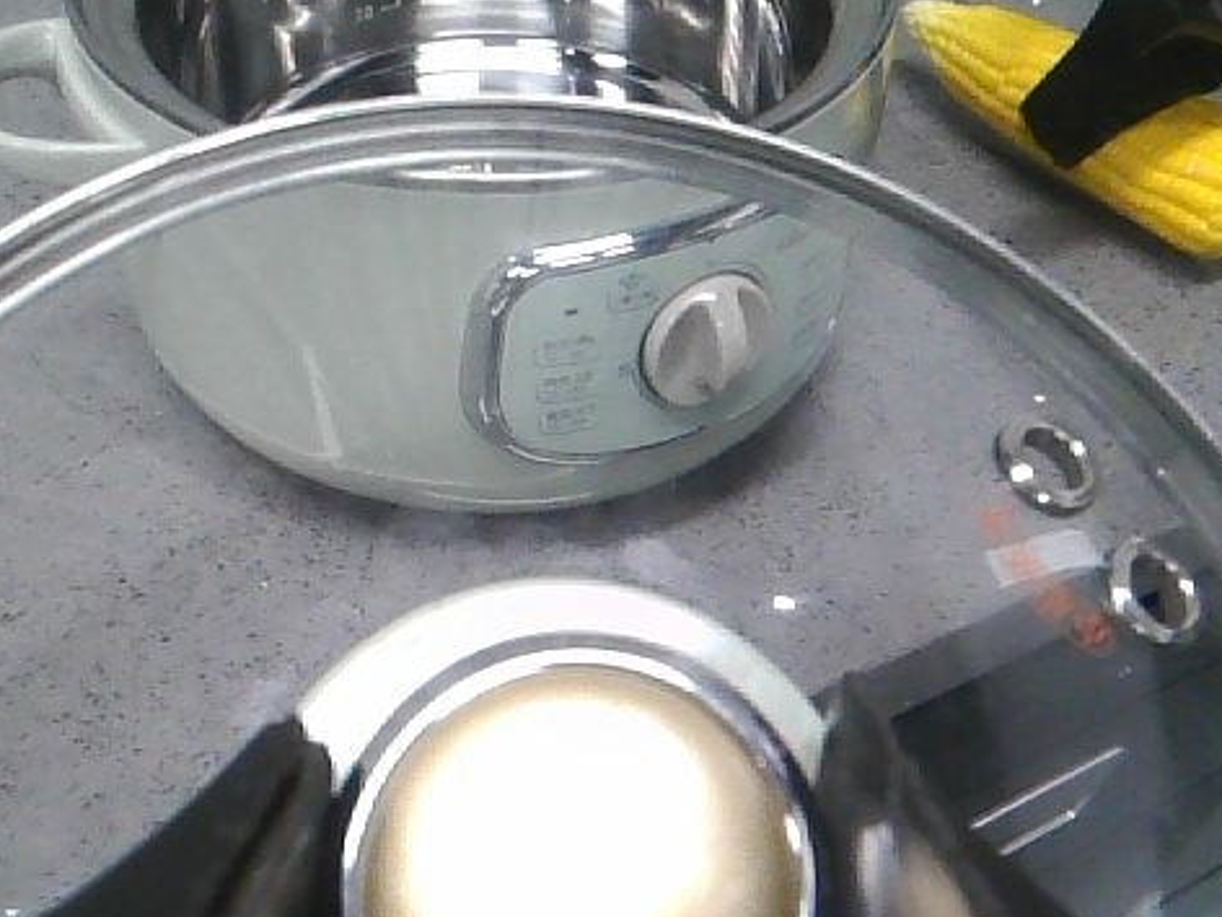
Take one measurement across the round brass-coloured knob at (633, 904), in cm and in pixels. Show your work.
True size ≈ 3.8 cm
Endpoints: (348, 904), (809, 904)
Size in the image = 809 - 348 = 461 px
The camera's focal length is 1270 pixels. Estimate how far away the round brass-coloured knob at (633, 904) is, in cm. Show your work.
Distance = focal length · true size / size in the image = 1270 · 3.8 / 461 = 10.5 cm
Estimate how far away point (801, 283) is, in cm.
34.6
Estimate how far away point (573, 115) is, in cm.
18.3
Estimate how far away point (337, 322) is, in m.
0.331
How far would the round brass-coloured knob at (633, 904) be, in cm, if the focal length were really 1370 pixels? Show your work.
Distance = focal length · true size / size in the image = 1370 · 3.8 / 461 = 11.3 cm
